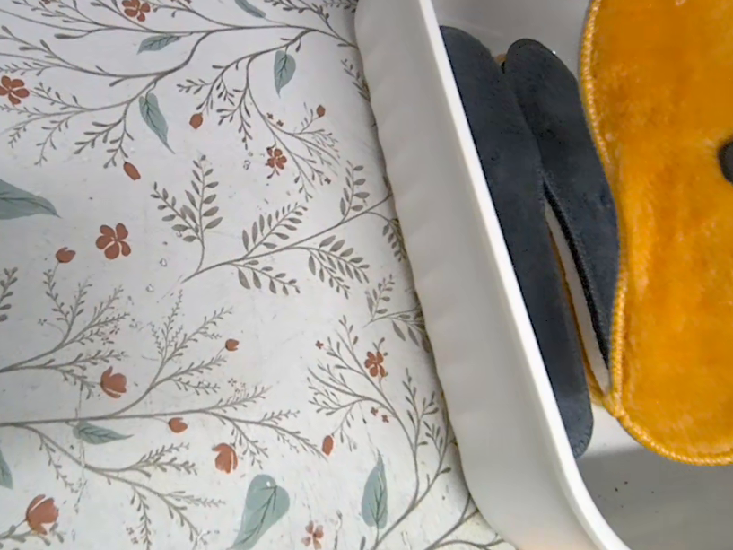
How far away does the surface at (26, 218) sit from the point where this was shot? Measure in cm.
Seen from the camera, the surface at (26, 218) lies at a depth of 22.9 cm.
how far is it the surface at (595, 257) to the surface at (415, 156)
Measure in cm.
Straight-line distance, the surface at (595, 257) to the surface at (415, 156): 13.1 cm.
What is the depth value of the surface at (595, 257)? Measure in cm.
Measured from the camera, the surface at (595, 257) is 40.3 cm away.
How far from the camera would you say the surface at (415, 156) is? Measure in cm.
In this image, the depth of the surface at (415, 156) is roughly 33.8 cm.
